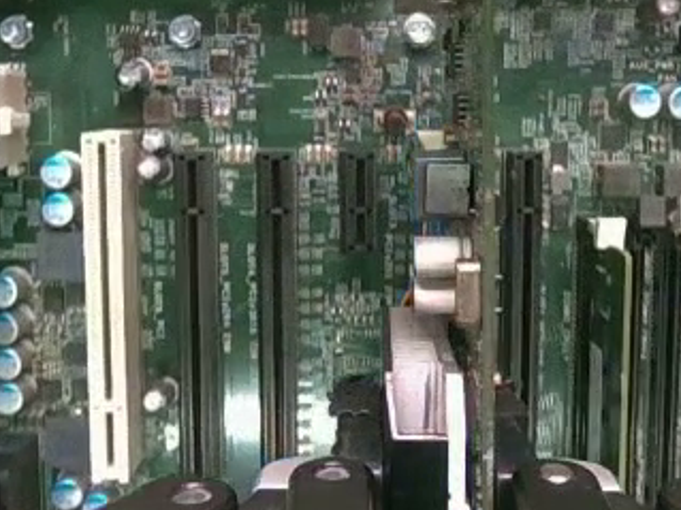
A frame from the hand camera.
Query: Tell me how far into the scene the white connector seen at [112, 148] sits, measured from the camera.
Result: About 19.7 cm.
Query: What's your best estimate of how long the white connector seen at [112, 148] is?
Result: I'd say 8.6 cm.
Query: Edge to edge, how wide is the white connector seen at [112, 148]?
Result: About 1.3 cm across.
